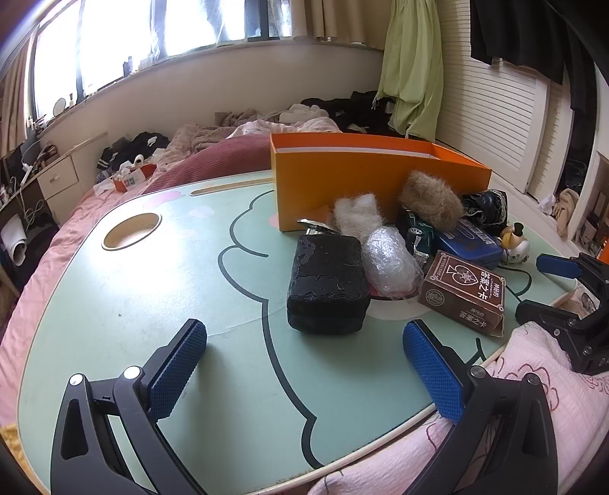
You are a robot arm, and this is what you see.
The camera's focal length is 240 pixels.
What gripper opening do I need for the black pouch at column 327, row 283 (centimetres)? Roughly 3.7 centimetres
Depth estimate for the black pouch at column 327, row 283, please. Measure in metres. Roughly 0.105 metres
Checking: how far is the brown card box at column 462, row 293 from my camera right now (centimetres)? Roughly 10.9 centimetres
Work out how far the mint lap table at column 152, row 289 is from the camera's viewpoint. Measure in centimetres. Roughly 14.1 centimetres
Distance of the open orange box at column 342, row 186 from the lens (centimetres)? Roughly 17.3 centimetres
